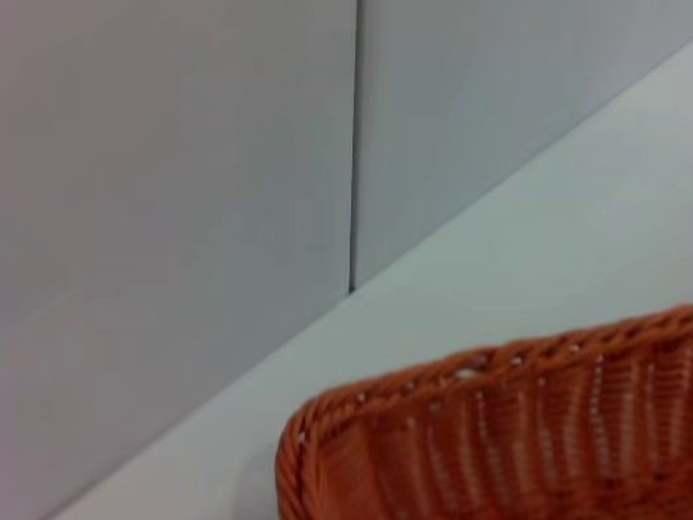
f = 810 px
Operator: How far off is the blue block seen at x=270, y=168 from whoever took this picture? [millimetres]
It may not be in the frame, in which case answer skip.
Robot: skip
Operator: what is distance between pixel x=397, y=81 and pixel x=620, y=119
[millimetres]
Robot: approx. 289 mm
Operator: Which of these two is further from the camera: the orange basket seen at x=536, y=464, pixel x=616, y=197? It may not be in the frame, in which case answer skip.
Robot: pixel x=616, y=197
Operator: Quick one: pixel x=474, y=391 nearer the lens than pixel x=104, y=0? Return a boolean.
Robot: false
